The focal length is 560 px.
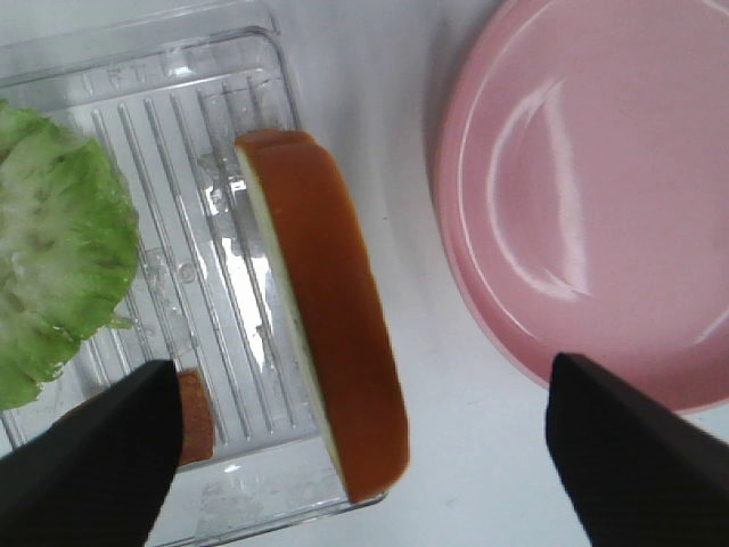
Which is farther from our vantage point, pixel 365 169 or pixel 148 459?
pixel 365 169

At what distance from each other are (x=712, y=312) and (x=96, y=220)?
0.289 m

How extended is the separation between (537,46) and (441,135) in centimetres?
5.9

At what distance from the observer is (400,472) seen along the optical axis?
13.6 cm

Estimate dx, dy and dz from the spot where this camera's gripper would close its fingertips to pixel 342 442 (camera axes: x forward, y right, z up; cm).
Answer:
(0.5, -0.4, -1.2)

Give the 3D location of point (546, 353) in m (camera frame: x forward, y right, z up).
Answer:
(0.267, 0.087, -0.050)

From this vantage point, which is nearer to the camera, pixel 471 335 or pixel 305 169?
pixel 305 169

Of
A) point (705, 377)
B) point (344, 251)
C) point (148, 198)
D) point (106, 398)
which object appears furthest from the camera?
point (705, 377)

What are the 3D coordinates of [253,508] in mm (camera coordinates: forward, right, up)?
(243, -47, -112)

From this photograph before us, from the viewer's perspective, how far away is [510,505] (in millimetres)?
292

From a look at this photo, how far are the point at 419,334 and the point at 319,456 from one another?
77 millimetres

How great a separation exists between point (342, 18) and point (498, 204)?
0.351 ft

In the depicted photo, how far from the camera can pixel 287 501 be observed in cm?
26.8

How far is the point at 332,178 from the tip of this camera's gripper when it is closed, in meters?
0.049

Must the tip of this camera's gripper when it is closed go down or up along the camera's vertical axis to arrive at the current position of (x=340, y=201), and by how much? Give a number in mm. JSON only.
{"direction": "up", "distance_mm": 42}

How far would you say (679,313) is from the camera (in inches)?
10.90

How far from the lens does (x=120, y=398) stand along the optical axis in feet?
0.320

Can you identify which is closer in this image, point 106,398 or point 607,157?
point 106,398

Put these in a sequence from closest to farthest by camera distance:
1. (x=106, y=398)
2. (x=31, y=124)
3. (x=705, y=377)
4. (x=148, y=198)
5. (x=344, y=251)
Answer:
1. (x=106, y=398)
2. (x=344, y=251)
3. (x=31, y=124)
4. (x=148, y=198)
5. (x=705, y=377)

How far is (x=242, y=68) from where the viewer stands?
24.1 centimetres

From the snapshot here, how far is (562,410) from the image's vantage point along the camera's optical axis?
11.3 centimetres

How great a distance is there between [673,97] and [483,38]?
10.0cm

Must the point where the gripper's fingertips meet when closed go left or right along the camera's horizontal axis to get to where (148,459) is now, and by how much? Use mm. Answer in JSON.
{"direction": "left", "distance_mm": 39}

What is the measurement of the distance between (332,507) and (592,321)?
15.7cm

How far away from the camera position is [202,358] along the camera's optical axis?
26.0 cm

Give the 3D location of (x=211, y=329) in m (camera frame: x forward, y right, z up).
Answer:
(0.258, -0.069, -0.037)

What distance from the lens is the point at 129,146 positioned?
0.791 ft
